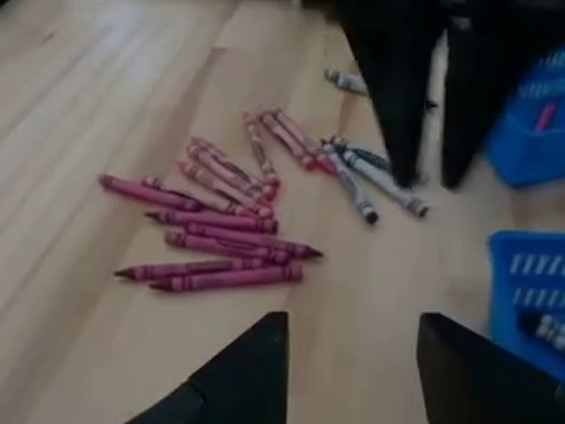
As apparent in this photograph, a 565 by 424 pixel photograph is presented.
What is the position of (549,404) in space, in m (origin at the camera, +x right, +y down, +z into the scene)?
(0.034, 0.024, 0.065)

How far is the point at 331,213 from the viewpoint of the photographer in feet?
1.224

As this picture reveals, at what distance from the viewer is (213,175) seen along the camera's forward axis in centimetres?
39.9

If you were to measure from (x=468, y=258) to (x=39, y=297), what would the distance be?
265 mm

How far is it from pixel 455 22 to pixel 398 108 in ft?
0.178

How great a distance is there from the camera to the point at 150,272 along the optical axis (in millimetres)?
332

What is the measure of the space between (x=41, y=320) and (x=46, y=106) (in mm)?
224

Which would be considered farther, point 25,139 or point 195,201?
point 25,139

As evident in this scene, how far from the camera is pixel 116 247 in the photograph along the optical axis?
1.165ft

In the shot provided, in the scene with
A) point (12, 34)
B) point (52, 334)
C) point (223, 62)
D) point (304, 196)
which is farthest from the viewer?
point (12, 34)

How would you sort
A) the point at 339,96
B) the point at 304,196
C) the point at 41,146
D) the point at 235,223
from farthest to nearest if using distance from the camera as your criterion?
the point at 339,96, the point at 41,146, the point at 304,196, the point at 235,223

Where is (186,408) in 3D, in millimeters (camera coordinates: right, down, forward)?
(-12, 24, 65)

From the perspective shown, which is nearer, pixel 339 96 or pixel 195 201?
pixel 195 201

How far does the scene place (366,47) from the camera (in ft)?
0.736

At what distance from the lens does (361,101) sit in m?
0.469

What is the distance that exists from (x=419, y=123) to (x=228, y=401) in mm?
174

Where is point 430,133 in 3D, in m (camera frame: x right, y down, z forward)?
(0.119, -0.063, 0.438)

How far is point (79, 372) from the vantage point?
0.291 meters

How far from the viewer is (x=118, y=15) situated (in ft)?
1.919

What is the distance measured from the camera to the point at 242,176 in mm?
394

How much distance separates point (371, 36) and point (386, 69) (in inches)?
0.59

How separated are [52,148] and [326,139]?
8.31 inches

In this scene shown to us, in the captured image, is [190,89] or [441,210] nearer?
[441,210]
